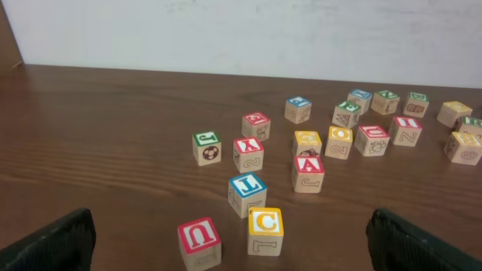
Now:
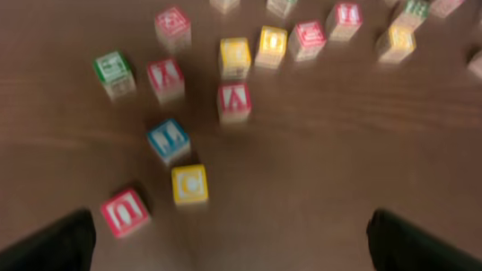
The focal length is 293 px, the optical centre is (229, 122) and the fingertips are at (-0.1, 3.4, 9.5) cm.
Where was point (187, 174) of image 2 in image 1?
[263, 213]
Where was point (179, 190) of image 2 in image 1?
[255, 225]
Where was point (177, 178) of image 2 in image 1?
[253, 215]
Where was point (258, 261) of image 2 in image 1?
out of view
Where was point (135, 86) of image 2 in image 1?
[220, 158]
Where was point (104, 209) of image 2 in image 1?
[180, 229]
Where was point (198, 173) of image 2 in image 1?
[275, 214]
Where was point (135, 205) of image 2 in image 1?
[210, 230]
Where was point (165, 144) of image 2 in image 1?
[244, 189]
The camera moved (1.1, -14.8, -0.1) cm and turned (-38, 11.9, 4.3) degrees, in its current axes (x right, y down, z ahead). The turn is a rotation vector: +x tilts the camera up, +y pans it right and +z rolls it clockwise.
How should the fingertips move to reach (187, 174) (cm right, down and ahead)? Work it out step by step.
Match in image 1: (263, 213)
Lens distortion: small
With the camera's turn undone = (263, 213) rotated by (38, -11.9, -4.3) degrees = (199, 10)
Disparity in y = 10 - 174 = -164 px
Pixels from centre = 10 - 122 = -112 px
Depth = (focal length * move down - pixels from centre * move ahead) / disparity = (293 * (-14.8) - (-112) * (-0.1)) / (-164) = (-4336.4 - 11.2) / (-164) = -4347.6 / (-164) = 26.5 cm
Right of the camera = (x - centre x) * depth / focal length = (187 - 229) * 26.5 / 293 = -3.8 cm
Down from the camera = (y - centre y) * depth / focal length = (174 - 122) * 26.5 / 293 = 4.7 cm
From the fingertips = (right, down, depth) - fingertips = (-3.8, 4.7, 26.5) - (-0.1, 3.4, 9.5) = (-3.7, 1.3, 17.0) cm
Between the fingers? no
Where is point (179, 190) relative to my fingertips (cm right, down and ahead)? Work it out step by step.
Match in image 1: (255, 225)
Lens distortion: small
With the camera's turn undone = (255, 225) rotated by (38, -11.9, -4.3) degrees = (192, 23)
Disparity in y = 23 - 190 = -167 px
Pixels from centre = 23 - 122 = -99 px
Depth = (focal length * move down - pixels from centre * move ahead) / disparity = (293 * (-14.8) - (-99) * (-0.1)) / (-167) = (-4336.4 - 9.9) / (-167) = -4346.3 / (-167) = 26.0 cm
Right of the camera = (x - centre x) * depth / focal length = (179 - 229) * 26.0 / 293 = -4.4 cm
Down from the camera = (y - centre y) * depth / focal length = (190 - 122) * 26.0 / 293 = 6.0 cm
From the fingertips = (right, down, depth) - fingertips = (-4.4, 6.0, 26.0) - (-0.1, 3.4, 9.5) = (-4.3, 2.6, 16.5) cm
Between the fingers? no
